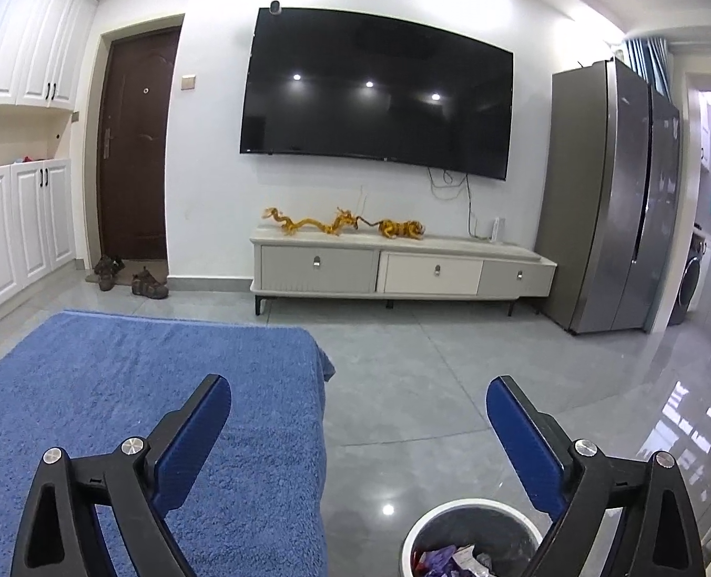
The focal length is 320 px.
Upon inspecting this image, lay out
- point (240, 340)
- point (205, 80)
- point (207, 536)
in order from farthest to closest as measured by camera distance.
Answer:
point (205, 80) → point (240, 340) → point (207, 536)

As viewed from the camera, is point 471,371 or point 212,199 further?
point 212,199

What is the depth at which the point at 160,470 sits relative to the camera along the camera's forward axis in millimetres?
61

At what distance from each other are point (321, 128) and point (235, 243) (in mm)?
801

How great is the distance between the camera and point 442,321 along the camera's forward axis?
67.99 inches

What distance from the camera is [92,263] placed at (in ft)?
6.771

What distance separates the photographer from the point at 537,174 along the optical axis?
73.03 inches

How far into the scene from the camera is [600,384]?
1185mm

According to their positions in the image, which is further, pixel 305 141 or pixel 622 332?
pixel 622 332

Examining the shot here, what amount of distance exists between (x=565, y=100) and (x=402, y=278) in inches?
64.68

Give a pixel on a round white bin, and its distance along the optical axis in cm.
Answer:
[463, 558], 42.2 cm

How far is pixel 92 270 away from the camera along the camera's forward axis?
199.5 centimetres

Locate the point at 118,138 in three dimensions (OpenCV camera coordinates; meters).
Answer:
(-1.934, -1.212, 1.906)

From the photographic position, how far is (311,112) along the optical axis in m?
1.501

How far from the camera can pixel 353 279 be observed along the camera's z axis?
1.631 meters

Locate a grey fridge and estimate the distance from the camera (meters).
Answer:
(610,198), 1.330 meters

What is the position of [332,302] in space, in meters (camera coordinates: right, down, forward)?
(-0.129, 0.079, 1.835)

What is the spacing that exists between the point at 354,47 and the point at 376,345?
1548 mm

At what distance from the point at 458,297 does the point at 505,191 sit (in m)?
0.786
